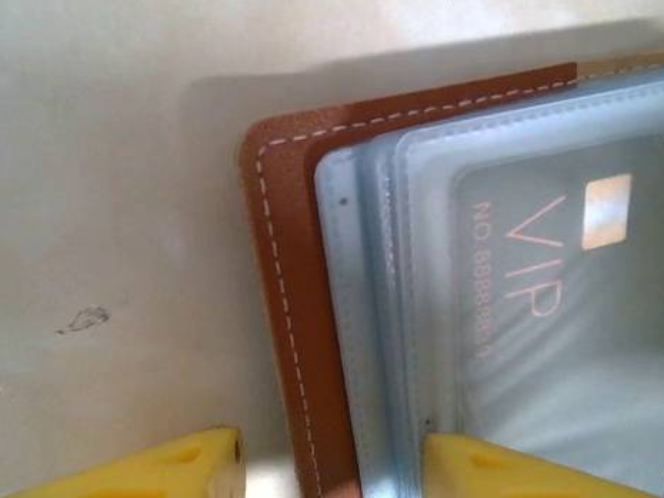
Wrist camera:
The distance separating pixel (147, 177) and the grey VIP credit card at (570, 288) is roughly 2.6 inches.
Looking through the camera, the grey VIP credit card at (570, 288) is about 3.4 inches away.
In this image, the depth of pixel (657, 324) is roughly 3.8 inches.
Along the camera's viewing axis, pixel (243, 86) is 3.1 inches out.
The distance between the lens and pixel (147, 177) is 3.1 inches.
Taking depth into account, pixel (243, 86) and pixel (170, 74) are 0.4 inches apart.
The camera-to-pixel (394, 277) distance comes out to 3.0 inches.
